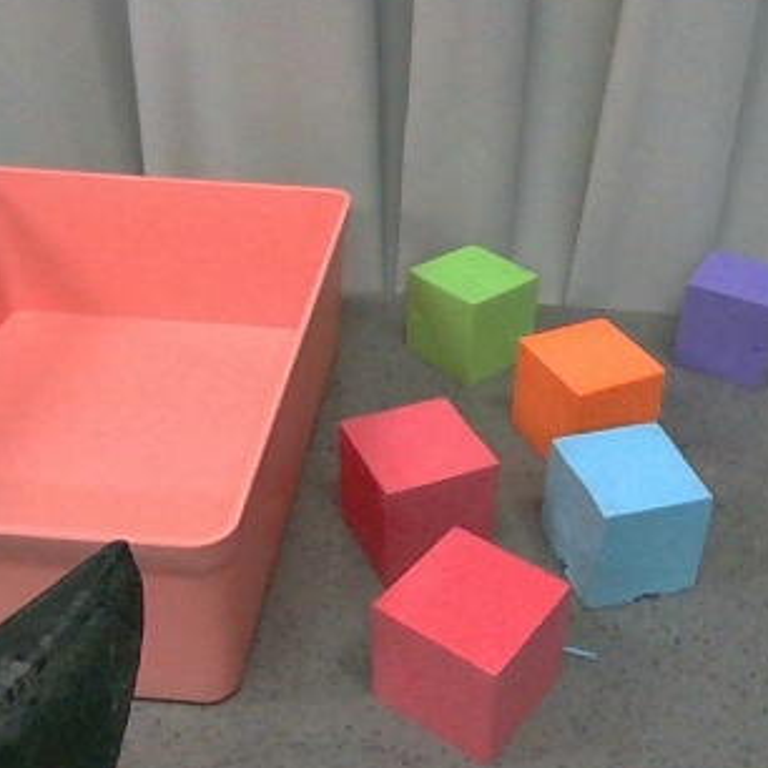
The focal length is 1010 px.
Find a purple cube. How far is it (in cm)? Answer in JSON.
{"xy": [739, 297], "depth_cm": 63.0}
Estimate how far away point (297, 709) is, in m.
0.422
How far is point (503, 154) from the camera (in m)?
0.669
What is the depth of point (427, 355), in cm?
66.0
